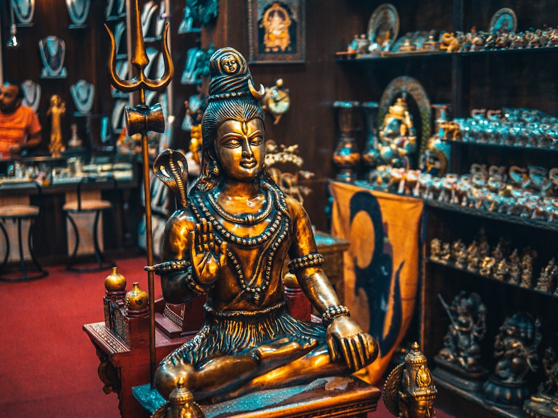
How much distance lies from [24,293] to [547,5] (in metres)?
4.49

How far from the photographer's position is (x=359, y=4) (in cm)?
510

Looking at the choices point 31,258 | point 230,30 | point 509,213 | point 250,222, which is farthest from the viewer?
point 31,258

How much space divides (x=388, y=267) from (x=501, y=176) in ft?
2.83

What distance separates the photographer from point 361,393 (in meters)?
2.44

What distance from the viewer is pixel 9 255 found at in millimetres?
7128

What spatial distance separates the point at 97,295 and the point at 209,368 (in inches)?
163

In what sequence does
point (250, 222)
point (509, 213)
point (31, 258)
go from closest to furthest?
point (250, 222), point (509, 213), point (31, 258)

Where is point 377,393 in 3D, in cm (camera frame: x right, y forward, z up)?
(31, 247, -58)

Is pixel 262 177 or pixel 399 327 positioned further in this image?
pixel 399 327

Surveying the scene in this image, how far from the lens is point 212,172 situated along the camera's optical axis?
103 inches

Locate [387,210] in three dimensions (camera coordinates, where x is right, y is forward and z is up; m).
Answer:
(0.63, 4.57, -0.01)

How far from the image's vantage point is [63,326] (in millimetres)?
5460

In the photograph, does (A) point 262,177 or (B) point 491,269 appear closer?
(A) point 262,177

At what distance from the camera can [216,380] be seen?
2.33 meters

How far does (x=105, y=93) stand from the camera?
942 cm

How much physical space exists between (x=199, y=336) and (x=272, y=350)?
265mm

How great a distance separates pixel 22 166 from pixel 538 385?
497 cm

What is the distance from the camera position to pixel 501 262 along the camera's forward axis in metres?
3.96

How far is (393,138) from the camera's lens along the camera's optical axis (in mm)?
4835

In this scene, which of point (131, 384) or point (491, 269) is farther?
point (491, 269)

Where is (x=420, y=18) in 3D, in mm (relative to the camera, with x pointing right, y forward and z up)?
(870, 4829, 1175)

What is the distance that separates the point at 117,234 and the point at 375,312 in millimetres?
3642
